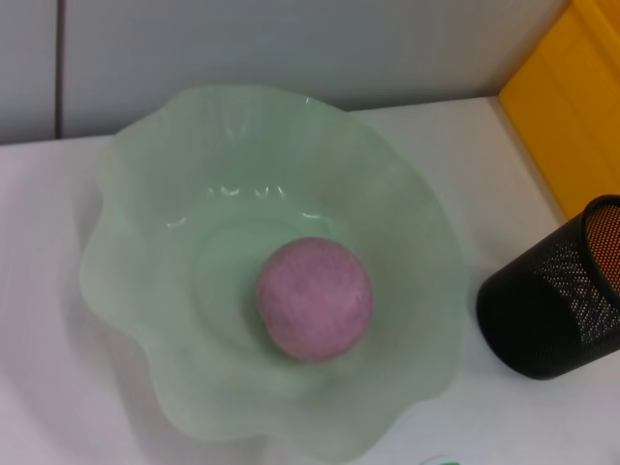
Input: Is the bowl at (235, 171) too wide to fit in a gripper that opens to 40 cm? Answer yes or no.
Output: No.
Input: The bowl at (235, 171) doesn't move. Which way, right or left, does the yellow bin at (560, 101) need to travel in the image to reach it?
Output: left
